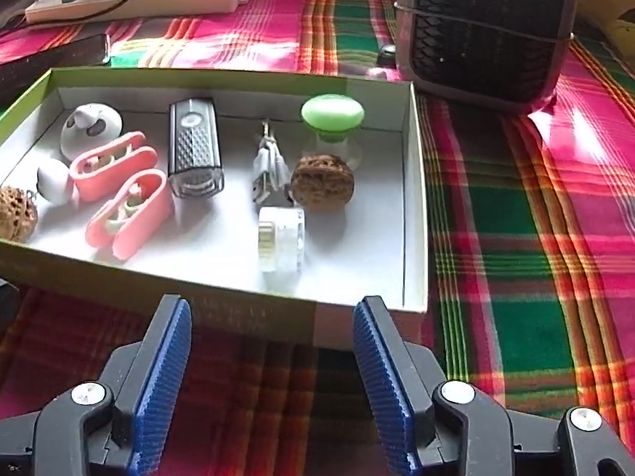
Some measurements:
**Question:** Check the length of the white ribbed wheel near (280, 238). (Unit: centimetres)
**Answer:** 2.7 centimetres

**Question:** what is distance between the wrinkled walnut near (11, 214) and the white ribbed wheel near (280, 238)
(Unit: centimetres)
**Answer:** 13.1 centimetres

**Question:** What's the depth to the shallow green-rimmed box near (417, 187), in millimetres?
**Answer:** 186 millimetres

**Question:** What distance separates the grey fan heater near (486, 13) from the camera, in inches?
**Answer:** 8.9 inches

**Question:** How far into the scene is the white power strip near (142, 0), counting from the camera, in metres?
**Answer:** 0.417 metres

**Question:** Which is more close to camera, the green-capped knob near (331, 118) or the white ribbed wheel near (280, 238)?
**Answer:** The white ribbed wheel

